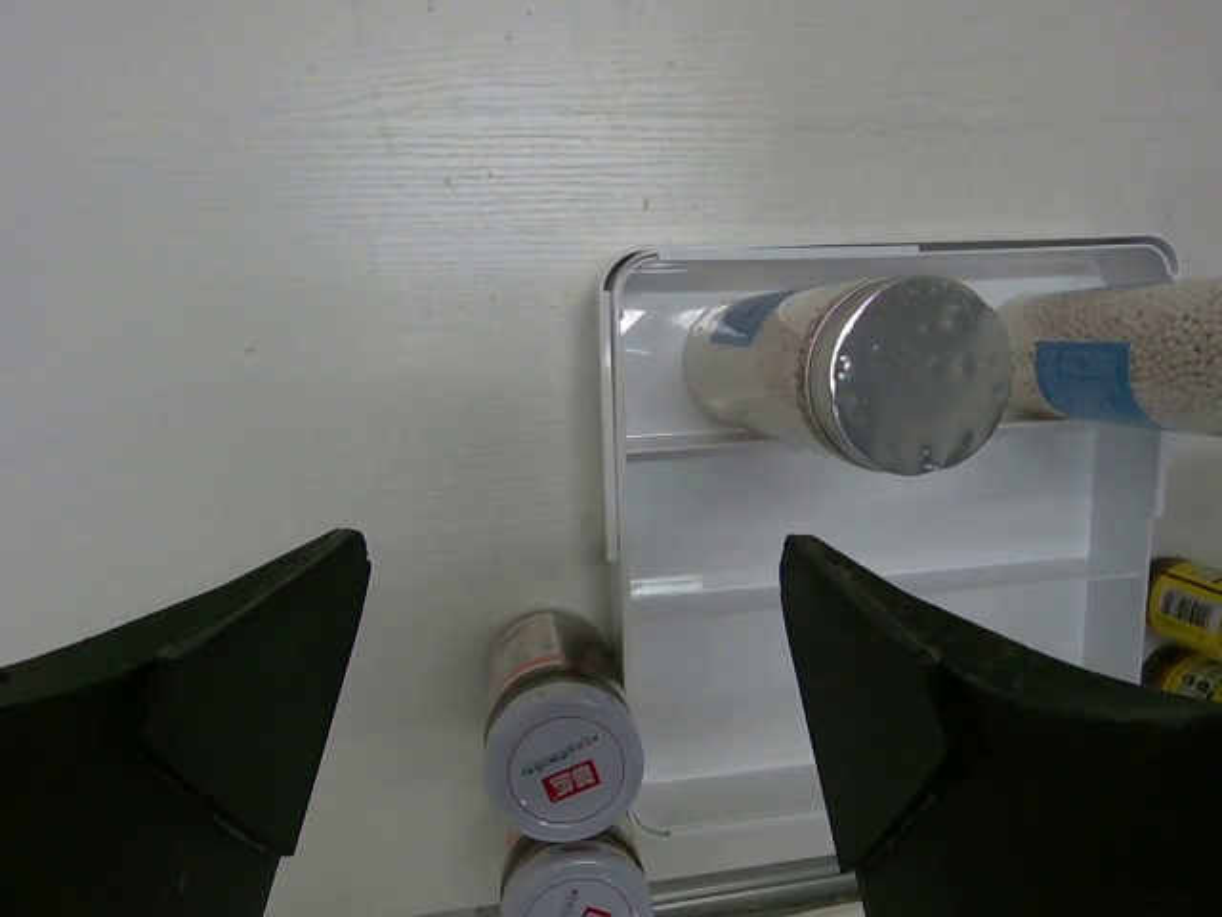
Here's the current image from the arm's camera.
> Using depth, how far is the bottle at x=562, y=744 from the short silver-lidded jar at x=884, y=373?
6.9 inches
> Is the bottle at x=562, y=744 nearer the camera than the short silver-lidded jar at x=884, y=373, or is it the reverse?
the short silver-lidded jar
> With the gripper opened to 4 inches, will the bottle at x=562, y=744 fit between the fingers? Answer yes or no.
yes
